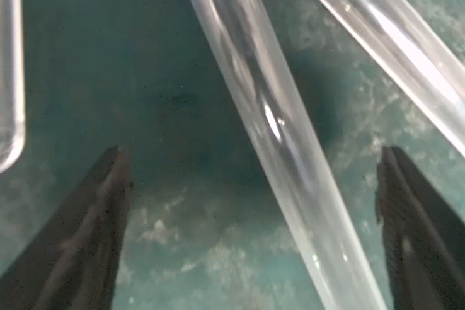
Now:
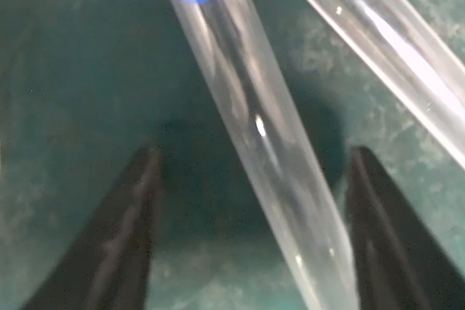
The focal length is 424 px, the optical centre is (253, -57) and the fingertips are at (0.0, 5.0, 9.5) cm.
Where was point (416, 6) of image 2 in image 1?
out of view
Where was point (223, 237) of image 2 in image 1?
[227, 202]
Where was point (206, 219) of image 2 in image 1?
[212, 185]
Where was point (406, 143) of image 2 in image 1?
[392, 115]
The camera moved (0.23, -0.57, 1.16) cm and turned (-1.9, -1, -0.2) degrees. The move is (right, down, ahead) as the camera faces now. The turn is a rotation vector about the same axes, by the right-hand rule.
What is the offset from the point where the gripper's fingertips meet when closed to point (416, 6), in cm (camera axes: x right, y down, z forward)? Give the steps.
Same point in image 1: out of view, so can't triangulate
Estimated depth ≈ 9.6 cm
Right of the camera = (x - centre x) * depth / focal length = (416 - 253) * 9.6 / 424 = 3.7 cm
Down from the camera = (y - centre y) * depth / focal length = (6 - (-57)) * 9.6 / 424 = 1.4 cm
From the fingertips = (right, down, depth) - fingertips = (3.7, 1.4, 9.6) - (0.0, 5.0, 9.5) = (3.7, -3.6, 0.1) cm
Between the fingers? no
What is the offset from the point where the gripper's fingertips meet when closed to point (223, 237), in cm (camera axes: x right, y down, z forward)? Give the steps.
Same point in image 1: (227, 202)
Lens distortion: small
Without the rotation = (227, 202) rotated by (1.9, 1, 0.2) degrees = (234, 183)
Disparity in y = 183 - 237 = -54 px
Pixels from centre = 183 - (-57) = 240 px
Depth = (focal length * move down - pixels from centre * move ahead) / disparity = (424 * (-0.57) - 240 * 1.16) / (-54) = (-241.68 - 278.4) / (-54) = -520.08 / (-54) = 9.6 cm
Right of the camera ≈ -0.7 cm
Down from the camera ≈ 6.3 cm
From the fingertips = (right, down, depth) - fingertips = (-0.7, 6.3, 9.6) - (0.0, 5.0, 9.5) = (-0.7, 1.3, 0.1) cm
Between the fingers? maybe
